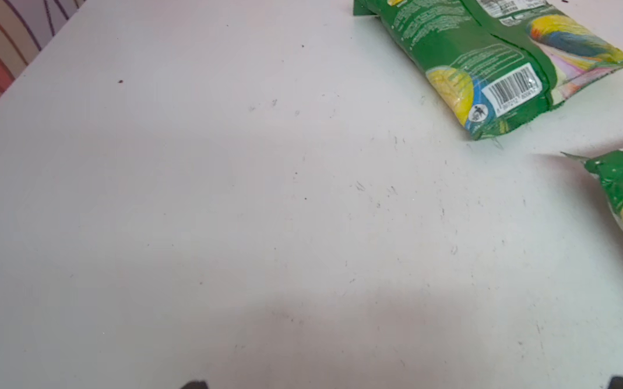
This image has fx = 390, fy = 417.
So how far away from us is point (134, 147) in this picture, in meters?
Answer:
Estimated at 0.25 m.
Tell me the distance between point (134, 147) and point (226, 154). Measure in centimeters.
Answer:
Looks like 5 cm.
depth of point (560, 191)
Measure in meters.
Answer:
The camera is 0.19 m from point (560, 191).
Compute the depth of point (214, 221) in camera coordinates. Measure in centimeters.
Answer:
Looks like 21 cm.
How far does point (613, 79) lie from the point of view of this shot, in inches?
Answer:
I'd estimate 9 in.
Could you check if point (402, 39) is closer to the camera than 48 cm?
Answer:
yes
